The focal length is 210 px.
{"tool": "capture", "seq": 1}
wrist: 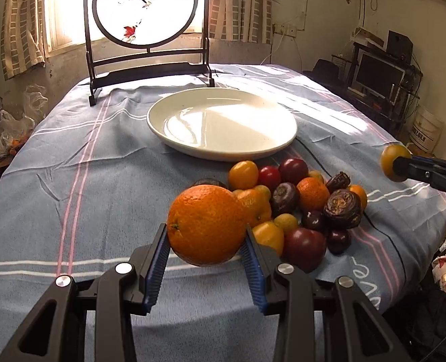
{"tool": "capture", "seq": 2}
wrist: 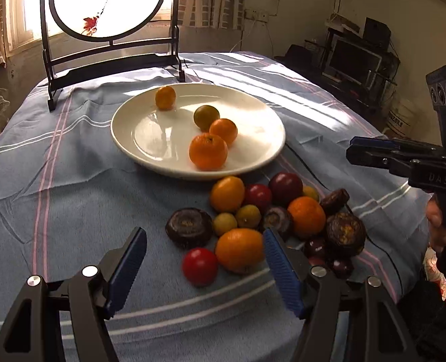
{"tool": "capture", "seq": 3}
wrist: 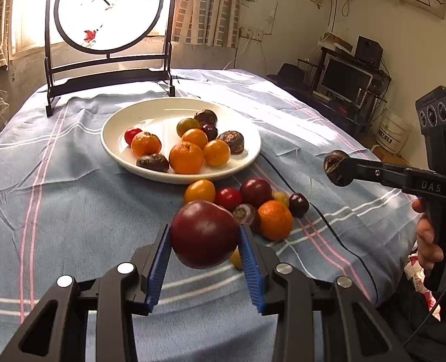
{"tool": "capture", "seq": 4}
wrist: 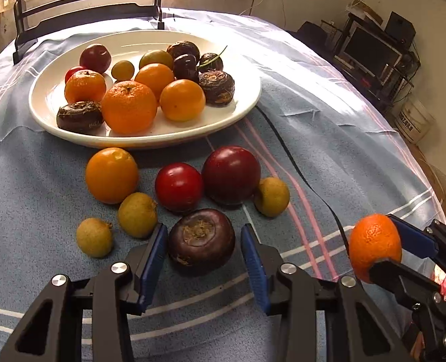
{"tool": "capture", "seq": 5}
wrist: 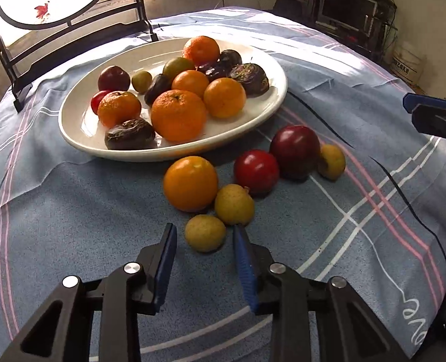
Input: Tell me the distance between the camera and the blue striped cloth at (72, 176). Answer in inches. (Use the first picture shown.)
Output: I'd estimate 9 inches.
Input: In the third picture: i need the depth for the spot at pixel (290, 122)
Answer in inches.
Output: It's about 20 inches away.
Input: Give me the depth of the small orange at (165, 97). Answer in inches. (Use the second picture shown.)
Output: 13 inches from the camera.
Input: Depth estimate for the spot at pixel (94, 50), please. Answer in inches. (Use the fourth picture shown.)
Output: 7 inches from the camera.
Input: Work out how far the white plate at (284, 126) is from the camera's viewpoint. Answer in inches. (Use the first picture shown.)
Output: It's roughly 14 inches from the lens.
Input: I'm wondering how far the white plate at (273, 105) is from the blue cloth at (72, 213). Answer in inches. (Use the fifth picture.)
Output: 7 inches
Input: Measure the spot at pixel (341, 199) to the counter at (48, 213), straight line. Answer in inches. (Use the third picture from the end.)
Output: Estimated: 16 inches.
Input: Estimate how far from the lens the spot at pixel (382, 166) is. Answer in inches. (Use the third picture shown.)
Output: I'd say 6 inches.
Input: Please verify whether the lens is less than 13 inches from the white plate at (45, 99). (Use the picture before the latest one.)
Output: yes
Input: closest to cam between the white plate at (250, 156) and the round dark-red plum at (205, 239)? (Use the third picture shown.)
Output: The round dark-red plum is closer.
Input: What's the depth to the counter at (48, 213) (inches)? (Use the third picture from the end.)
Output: Its depth is about 7 inches.
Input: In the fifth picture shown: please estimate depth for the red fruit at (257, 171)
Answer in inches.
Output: Maybe 5 inches.
